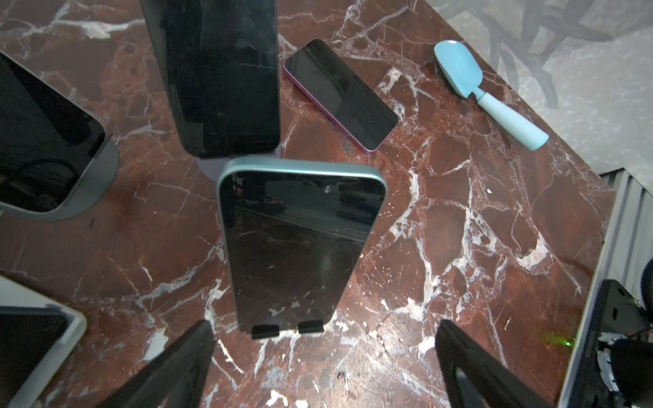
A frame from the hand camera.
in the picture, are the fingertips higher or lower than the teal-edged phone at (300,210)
lower
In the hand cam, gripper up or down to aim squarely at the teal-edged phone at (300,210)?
up
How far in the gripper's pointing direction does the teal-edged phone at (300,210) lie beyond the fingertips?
25 mm
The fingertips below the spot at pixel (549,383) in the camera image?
no
